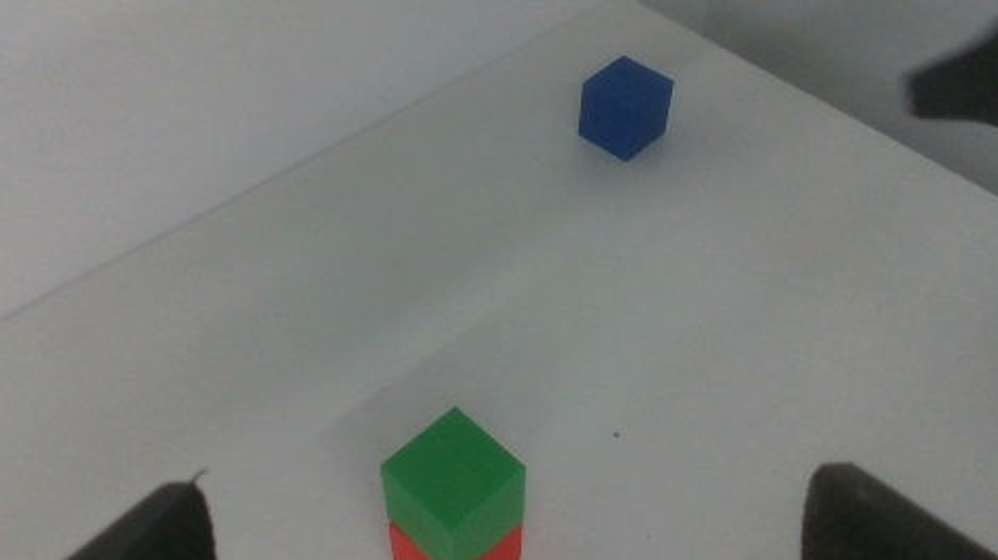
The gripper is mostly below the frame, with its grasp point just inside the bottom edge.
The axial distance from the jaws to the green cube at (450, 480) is 12 inches.
